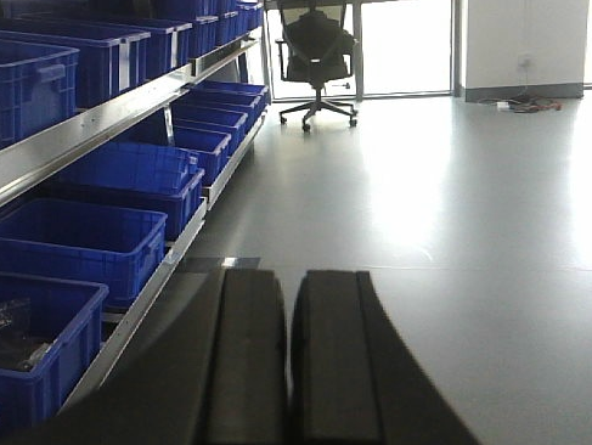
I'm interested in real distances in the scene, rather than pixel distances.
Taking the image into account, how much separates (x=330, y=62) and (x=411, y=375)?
4.143 meters

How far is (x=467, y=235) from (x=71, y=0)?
177.0 centimetres

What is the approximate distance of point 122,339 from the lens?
4.938 ft

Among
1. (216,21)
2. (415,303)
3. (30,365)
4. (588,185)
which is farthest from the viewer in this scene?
(588,185)

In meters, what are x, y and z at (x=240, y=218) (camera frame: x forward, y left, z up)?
(2.708, 0.253, 0.020)

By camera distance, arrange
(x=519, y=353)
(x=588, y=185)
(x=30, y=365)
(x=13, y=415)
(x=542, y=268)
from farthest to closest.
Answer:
(x=588, y=185) → (x=542, y=268) → (x=519, y=353) → (x=30, y=365) → (x=13, y=415)

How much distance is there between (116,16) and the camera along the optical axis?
209.5cm

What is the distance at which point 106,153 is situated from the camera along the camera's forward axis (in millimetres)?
1923

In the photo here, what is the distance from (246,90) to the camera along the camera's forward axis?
12.134ft

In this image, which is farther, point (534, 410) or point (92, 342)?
point (534, 410)

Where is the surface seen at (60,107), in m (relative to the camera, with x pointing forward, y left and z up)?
(1.252, 0.504, 0.245)

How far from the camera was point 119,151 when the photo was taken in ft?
6.297

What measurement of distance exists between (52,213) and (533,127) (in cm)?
319.2

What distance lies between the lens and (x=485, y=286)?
2034mm

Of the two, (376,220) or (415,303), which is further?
(376,220)

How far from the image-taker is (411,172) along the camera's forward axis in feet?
10.491

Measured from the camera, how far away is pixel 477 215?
8.555 ft

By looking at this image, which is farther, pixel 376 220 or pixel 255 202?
pixel 255 202

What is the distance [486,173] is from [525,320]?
4.639ft

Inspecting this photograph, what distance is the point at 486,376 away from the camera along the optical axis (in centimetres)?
160.7

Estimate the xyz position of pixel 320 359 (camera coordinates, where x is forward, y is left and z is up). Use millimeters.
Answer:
(88, -3, -19)

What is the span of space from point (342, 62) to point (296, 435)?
420.8cm

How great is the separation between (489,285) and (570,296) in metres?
0.240
